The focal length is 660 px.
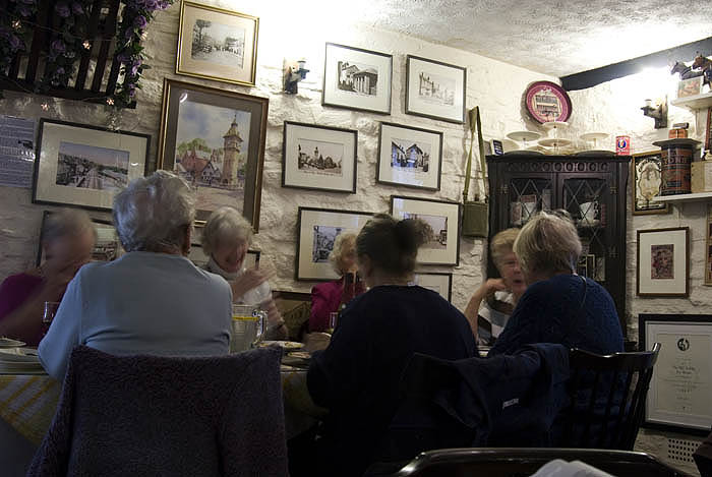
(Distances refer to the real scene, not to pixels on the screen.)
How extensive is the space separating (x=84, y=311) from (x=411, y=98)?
3822mm

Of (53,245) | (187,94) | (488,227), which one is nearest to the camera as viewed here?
(53,245)

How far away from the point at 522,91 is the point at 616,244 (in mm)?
1491

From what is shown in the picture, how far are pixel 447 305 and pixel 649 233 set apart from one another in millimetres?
3641

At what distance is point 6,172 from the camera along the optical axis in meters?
3.70

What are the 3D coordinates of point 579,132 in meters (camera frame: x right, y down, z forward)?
(1.90, -0.90, 5.62)

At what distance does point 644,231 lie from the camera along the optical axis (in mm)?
5113

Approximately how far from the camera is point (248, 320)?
1.98m

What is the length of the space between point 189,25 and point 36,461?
348 cm

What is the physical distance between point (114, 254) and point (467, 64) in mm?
3094

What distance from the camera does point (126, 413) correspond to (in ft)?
4.13

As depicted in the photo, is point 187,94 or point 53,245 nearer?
point 53,245

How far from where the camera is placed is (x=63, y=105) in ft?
12.6

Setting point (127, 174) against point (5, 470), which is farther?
point (127, 174)

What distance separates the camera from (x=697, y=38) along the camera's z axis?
4891 millimetres

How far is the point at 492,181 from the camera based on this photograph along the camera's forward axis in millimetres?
5285

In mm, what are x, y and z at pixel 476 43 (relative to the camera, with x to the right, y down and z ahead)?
(931, -1509, 5113)

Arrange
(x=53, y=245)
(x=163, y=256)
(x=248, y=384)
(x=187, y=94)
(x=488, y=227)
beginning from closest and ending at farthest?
(x=248, y=384) < (x=163, y=256) < (x=53, y=245) < (x=187, y=94) < (x=488, y=227)

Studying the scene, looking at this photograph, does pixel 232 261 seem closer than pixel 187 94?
Yes

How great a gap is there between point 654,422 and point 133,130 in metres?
4.03

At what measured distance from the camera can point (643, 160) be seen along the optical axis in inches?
204

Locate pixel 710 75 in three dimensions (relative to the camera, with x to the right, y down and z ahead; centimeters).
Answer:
(254, -117, 474)

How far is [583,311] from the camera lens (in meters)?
2.10
